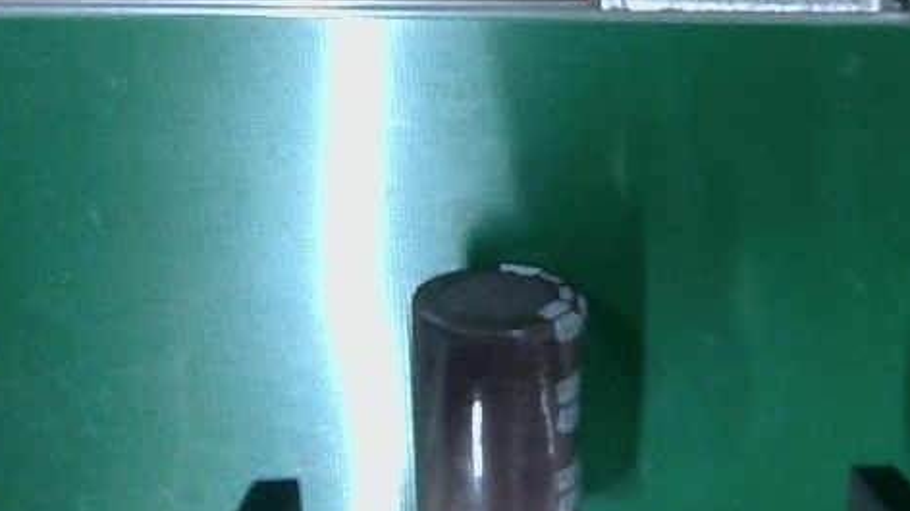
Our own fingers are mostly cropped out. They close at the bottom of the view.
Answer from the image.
Centering the claw on the capacitor at x=494, y=332 means moving it 1.3 cm to the left and 3.4 cm up.
